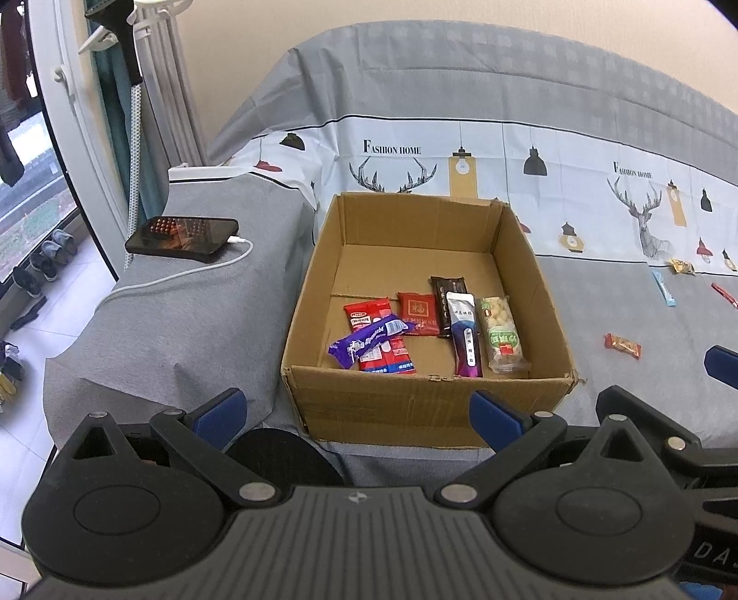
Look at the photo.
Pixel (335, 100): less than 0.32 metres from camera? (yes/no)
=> No.
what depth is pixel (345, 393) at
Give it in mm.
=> About 310 millimetres.
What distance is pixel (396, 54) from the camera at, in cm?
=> About 61.6 centimetres.
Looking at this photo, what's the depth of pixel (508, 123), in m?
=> About 0.631 metres.
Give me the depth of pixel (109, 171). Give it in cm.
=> About 79.0 centimetres.
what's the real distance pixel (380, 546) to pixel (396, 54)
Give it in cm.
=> About 83.6 centimetres.
